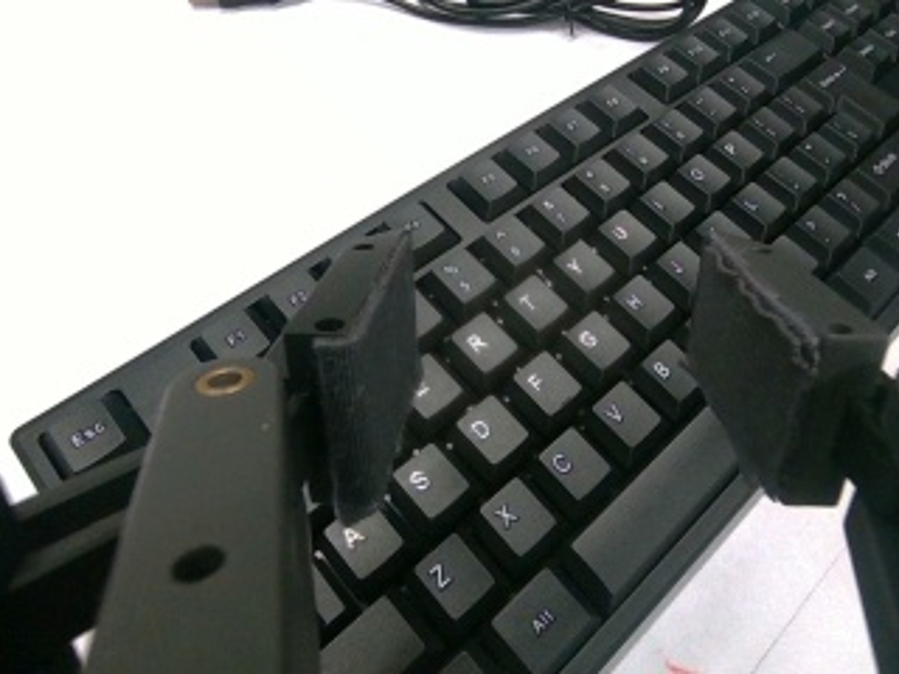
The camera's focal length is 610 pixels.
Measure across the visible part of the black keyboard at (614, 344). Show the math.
True size ~ 13.1 cm
Edge pixels: (493, 144), (725, 529)
Apparent size = sqrt((725 - 493)**2 + (529 - 144)**2) = 449 px
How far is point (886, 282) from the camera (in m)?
0.183
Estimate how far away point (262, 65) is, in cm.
23.4
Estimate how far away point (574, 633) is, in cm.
12.9
